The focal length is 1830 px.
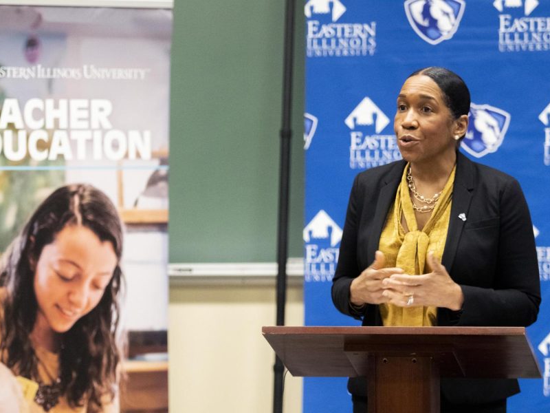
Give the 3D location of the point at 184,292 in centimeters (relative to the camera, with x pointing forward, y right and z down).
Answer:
(921, -45, 43)

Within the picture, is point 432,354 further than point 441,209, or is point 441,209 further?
point 441,209

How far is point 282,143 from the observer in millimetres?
9055

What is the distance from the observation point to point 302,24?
30.4 feet

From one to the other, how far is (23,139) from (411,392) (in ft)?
12.5

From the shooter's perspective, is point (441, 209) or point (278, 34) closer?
point (441, 209)

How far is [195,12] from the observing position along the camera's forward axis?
30.9ft

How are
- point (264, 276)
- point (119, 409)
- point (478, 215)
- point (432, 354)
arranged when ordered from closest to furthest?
point (432, 354) < point (478, 215) < point (119, 409) < point (264, 276)

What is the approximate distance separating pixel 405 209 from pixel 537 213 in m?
3.64

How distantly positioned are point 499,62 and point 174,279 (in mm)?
1936

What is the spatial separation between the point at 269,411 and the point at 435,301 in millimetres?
4715

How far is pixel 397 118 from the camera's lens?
17.1 feet

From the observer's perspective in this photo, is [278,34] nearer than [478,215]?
No

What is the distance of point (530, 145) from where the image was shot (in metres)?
8.85

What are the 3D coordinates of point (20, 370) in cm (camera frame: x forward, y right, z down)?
(754, -104, 67)

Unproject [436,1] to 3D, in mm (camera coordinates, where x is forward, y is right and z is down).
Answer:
(8963, 792, -1003)

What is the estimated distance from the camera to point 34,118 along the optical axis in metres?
7.78

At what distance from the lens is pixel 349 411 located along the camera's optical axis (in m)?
8.73

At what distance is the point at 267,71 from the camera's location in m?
9.34

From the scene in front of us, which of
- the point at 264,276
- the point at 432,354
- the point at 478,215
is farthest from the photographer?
the point at 264,276

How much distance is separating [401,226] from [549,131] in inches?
148

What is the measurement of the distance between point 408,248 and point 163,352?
3057 mm

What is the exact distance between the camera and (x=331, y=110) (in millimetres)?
8907
